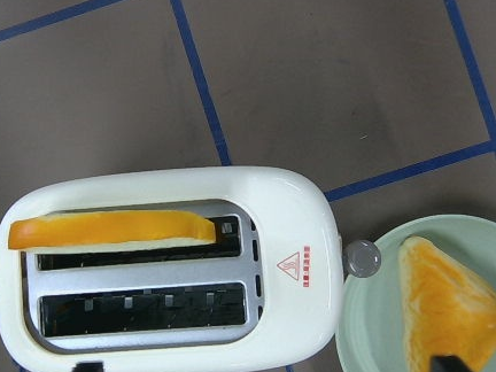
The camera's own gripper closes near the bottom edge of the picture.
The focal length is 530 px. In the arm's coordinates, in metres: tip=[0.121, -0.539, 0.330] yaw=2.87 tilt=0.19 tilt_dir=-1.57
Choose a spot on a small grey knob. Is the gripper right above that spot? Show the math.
Small grey knob: pixel (363, 260)
Going straight down, the gripper lands at: (259, 289)
Offset right in the picture ≈ 0.067 m
Offset up in the picture ≈ 0.016 m
Picture right, in the arm's axes = (cos(yaw), sin(yaw)) = (cos(2.87), sin(2.87)) = (-0.963, 0.268)
Picture up, in the arm's axes = (-sin(yaw), cos(yaw)) = (-0.268, -0.963)
Move = offset right × picture right + offset up × picture up = 0.067 × (-0.963, 0.268) + 0.016 × (-0.268, -0.963) = (-0.069, 0.003) m
Target = tip + move = (0.121, -0.539) + (-0.069, 0.003) = (0.052, -0.536) m
Length of the move = √((-0.069)² + 0.003²) = 0.069 m
Lined up (within 0.02 m)? 0.069 ≥ 0.02, so no
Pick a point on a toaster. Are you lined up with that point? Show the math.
Toaster: pixel (246, 302)
Going straight down, the gripper lands at: (259, 289)
Offset right in the picture ≈ -0.009 m
Offset up in the picture ≈ -0.008 m
Picture right, in the arm's axes = (cos(yaw), sin(yaw)) = (cos(2.87), sin(2.87)) = (-0.963, 0.268)
Picture up, in the arm's axes = (-sin(yaw), cos(yaw)) = (-0.268, -0.963)
Move = offset right × picture right + offset up × picture up = -0.009 × (-0.963, 0.268) + (-0.008) × (-0.268, -0.963) = (0.011, 0.005) m
Target = tip + move = (0.121, -0.539) + (0.011, 0.005) = (0.132, -0.534) m
Length of the move = √(0.011² + 0.005²) = 0.012 m
Lined up (within 0.02 m)? 0.012 < 0.02, so yes
